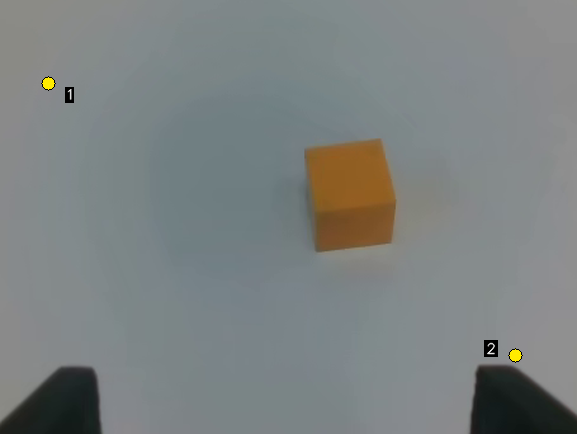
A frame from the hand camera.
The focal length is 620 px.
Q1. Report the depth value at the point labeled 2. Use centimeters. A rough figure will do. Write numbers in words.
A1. thirty-five centimetres

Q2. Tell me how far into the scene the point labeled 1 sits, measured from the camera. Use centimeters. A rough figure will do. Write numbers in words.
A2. forty-seven centimetres

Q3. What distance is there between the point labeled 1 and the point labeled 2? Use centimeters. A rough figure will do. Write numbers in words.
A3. thirty-seven centimetres

